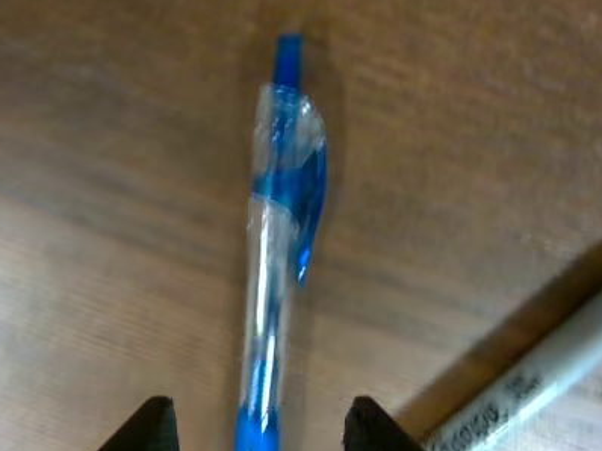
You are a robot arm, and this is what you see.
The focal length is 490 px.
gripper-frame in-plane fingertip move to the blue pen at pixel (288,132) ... 0.6 cm to the right, then 4.7 cm up.
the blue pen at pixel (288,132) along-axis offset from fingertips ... 3.8 cm.
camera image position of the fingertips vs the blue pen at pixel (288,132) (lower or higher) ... Lower.
